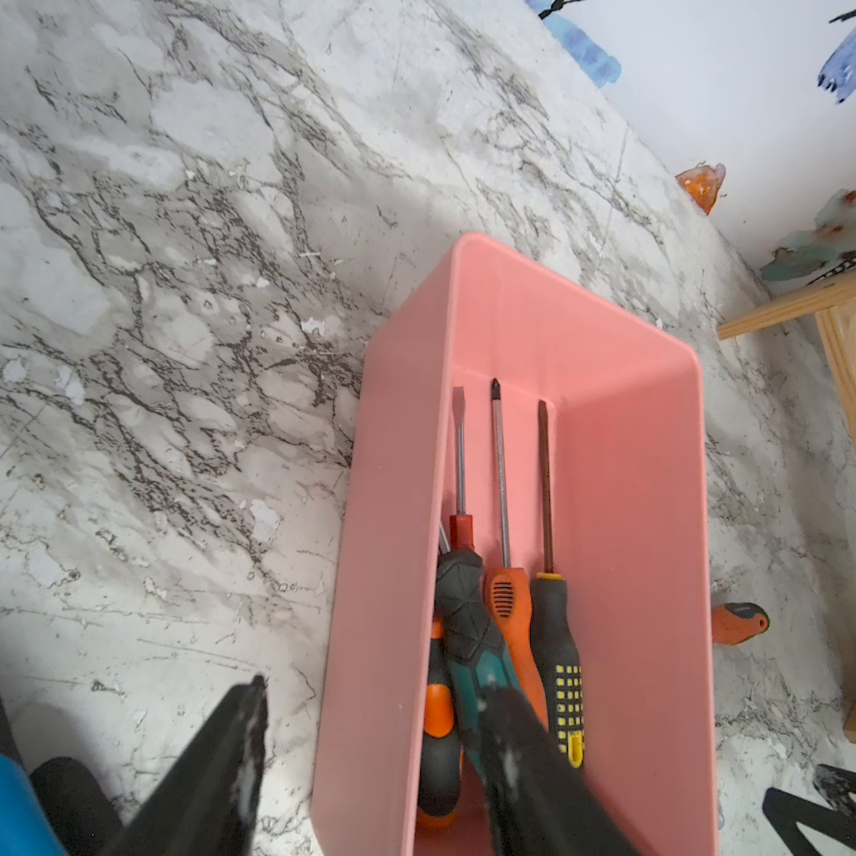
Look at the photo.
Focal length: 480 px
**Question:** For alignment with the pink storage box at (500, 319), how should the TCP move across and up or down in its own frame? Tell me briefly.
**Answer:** The gripper should go 6.0 cm right and 3.3 cm up.

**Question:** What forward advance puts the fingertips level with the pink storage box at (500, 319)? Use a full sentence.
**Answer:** The remaining forward travel before the fingers are even with the pink storage box at (500, 319) is 16.0 cm.

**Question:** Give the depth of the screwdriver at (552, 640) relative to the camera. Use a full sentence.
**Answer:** In this image, the depth of the screwdriver at (552, 640) is roughly 24.2 cm.

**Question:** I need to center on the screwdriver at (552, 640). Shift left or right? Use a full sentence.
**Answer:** To reach the screwdriver at (552, 640), the hand has to go right.

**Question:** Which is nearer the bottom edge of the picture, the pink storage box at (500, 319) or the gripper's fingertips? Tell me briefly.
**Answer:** The gripper's fingertips are closer to the bottom edge than the pink storage box at (500, 319).

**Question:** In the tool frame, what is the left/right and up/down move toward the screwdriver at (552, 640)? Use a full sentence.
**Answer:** It's 9.1 cm right and 10.6 cm down in the gripper's frame.

